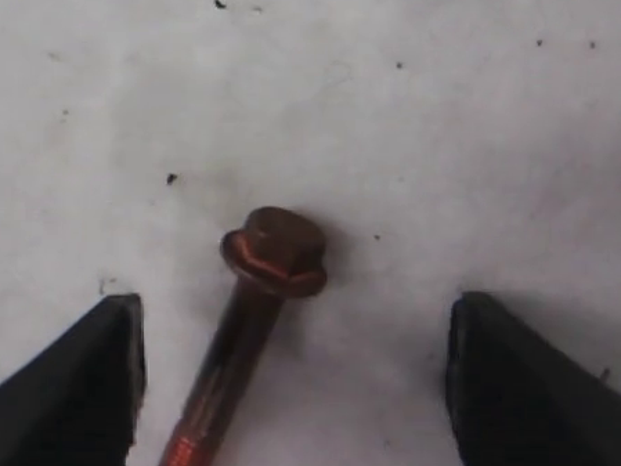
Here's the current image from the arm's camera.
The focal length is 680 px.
What's the distance from my viewpoint to the surface at <220, 185>?
A: 132 mm B: 1168 mm C: 564 mm D: 272 mm
Answer:
A: 132 mm
From this vantage point, how far off is the surface at <24, 374>?
A: 24 mm B: 91 mm C: 12 mm D: 47 mm
Answer:
B: 91 mm
Would you say the surface at <444, 371> sits under 230 mm away from the camera?
A: Yes B: No
Answer:
A: Yes
distance the surface at <444, 371> and the surface at <220, 185>
A: 111 mm B: 229 mm C: 472 mm D: 54 mm
Answer:
D: 54 mm
checking depth order, the surface at <309, 130> or the surface at <53, 329> nearer the camera?
A: the surface at <309, 130> B: the surface at <53, 329>
Answer:
A: the surface at <309, 130>
In this photo, does the surface at <506, 299> lie less than 200 mm from the point the shot was taken from?
A: Yes B: No
Answer:
A: Yes
